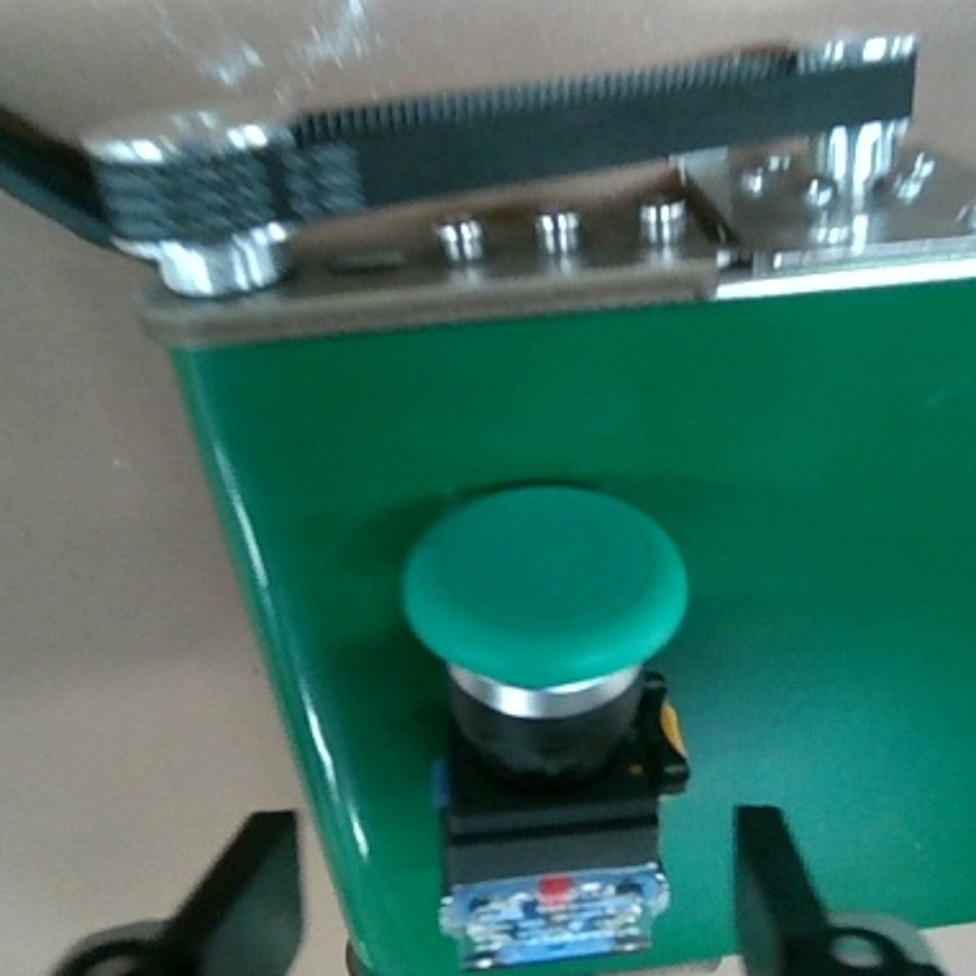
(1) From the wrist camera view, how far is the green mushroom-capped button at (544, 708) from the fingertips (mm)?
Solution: 31 millimeters
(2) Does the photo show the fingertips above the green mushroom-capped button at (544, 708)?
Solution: no
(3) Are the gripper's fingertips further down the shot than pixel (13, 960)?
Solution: no
